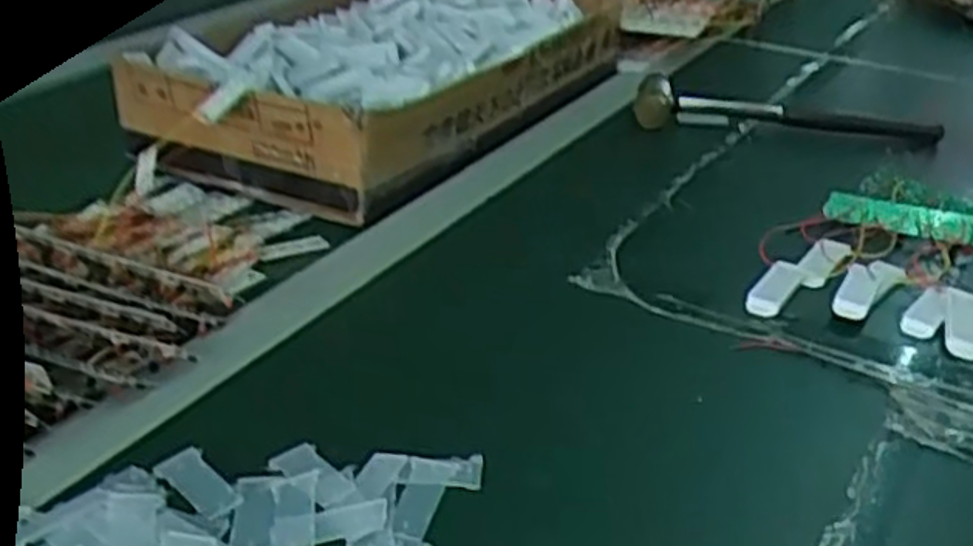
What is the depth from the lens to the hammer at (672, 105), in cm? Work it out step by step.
Edge pixels: (632, 109), (943, 126)
Actual size across the view ~ 25.8 cm
Apparent size = sqrt((943 - 632)**2 + (126 - 109)**2) = 311 px
Focal length ~ 1000 px
Distance from the camera = focal length * actual size / apparent size = 1000 * 25.8 / 311 = 83.0 cm
